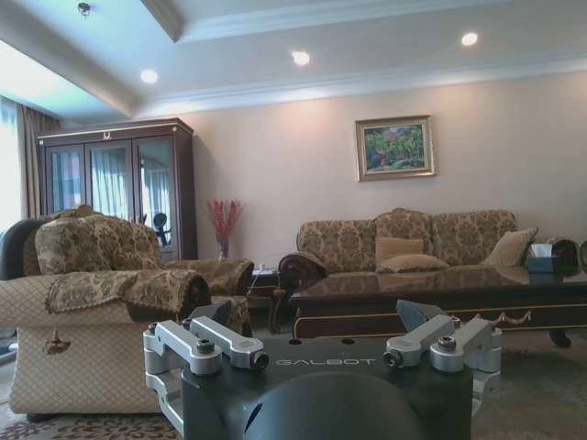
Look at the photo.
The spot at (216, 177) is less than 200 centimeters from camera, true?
No
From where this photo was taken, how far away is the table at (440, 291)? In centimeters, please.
161.5 centimeters
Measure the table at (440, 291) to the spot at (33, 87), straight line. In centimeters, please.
382.3 centimeters
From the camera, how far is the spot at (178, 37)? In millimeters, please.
3077 millimeters
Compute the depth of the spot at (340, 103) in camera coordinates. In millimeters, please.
3934 millimeters
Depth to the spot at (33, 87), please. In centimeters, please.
329.6 centimeters
